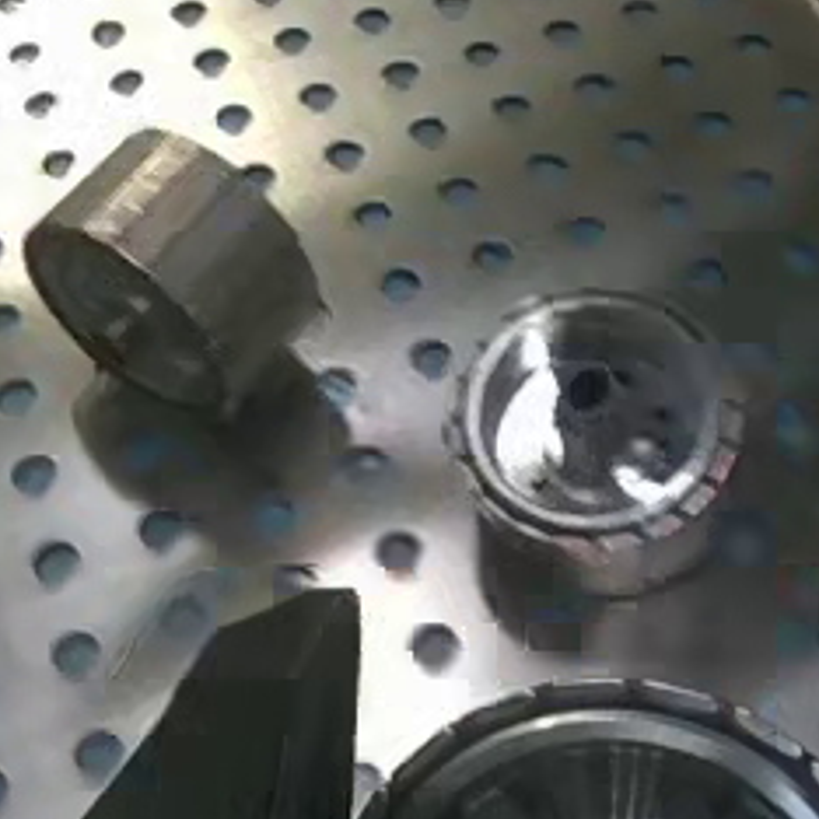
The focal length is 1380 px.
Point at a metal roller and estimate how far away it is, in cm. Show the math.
Position in the image: (166, 264)
Endpoints: (83, 183), (269, 369)
Size in the image = sqrt((269 - 83)**2 + (369 - 183)**2) = 263 px
True size ~ 3.5 cm
Depth = focal length * true size / size in the image = 1380 * 3.5 / 263 = 18.4 cm
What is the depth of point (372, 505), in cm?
19.5
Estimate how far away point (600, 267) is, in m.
0.217
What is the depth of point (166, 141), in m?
0.184
